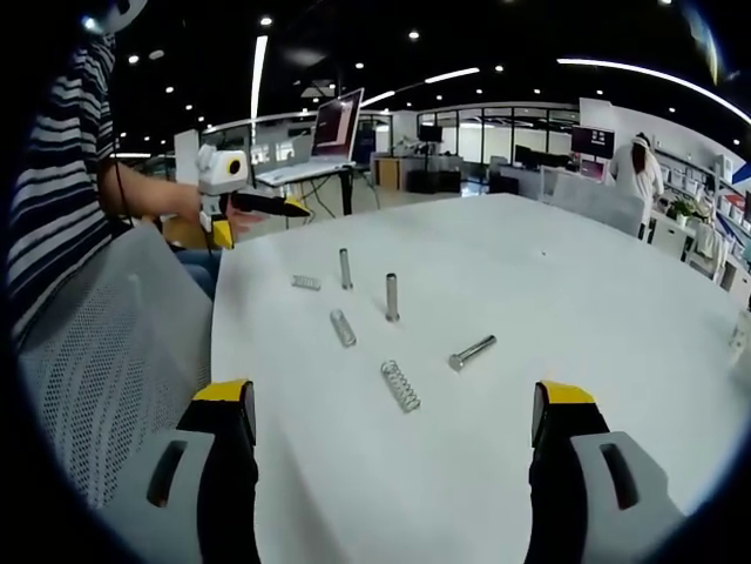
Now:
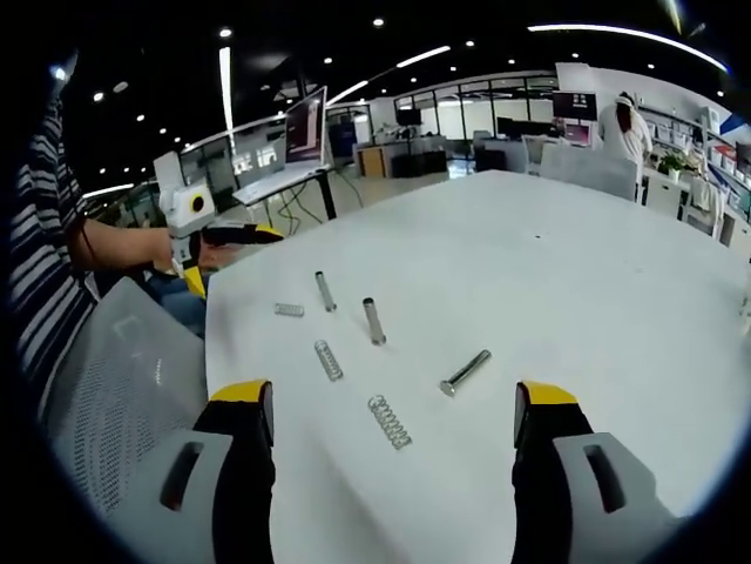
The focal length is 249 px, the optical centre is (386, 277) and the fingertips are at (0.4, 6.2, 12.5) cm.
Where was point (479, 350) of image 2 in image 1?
[486, 335]
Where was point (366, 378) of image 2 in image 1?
[379, 347]
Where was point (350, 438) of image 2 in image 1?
[360, 398]
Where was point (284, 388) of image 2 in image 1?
[296, 350]
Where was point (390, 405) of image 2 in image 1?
[401, 371]
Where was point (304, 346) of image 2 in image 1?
[319, 315]
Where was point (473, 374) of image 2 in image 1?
[480, 354]
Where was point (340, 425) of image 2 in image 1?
[351, 386]
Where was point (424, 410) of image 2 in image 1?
[433, 379]
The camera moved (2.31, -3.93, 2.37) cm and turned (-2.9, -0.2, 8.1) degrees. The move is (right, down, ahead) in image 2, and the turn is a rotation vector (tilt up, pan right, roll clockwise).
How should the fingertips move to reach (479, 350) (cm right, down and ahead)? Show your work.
In image 1: (486, 335)
Lens distortion: small
With the camera's turn undone = (486, 335) rotated by (2.9, 0.2, -8.1) degrees = (492, 307)
Parallax in y = 307 − 350 = -43 px
Pixels from centre = 307 − 277 = 30 px
Depth = (focal length × move down − pixels from centre × move ahead) ÷ parallax = (249 × (-3.93) − 30 × 2.37) ÷ (-43) = (-978.57 − 71.1) ÷ (-43) = -1049.67 ÷ (-43) = 24.4 cm
Right of the camera ≈ 9.9 cm
Down from the camera ≈ 7.9 cm
Offset = (right, down, depth) − fingertips = (9.9, 7.9, 24.4) − (0.4, 6.2, 12.5) = (9.5, 1.7, 11.9) cm
Would closing now pinch that exact spot? no
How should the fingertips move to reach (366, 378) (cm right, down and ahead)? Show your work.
In image 1: (379, 347)
Lens distortion: too large to triangulate
Depth by eye ≈ 23.0 cm
Right of the camera ≈ -1.9 cm
Down from the camera ≈ 10.0 cm
Offset = (right, down, depth) − fingertips = (-1.9, 10.0, 23.0) − (0.4, 6.2, 12.5) = (-2.3, 3.8, 10.5) cm
Would closing now pinch that exact spot? no
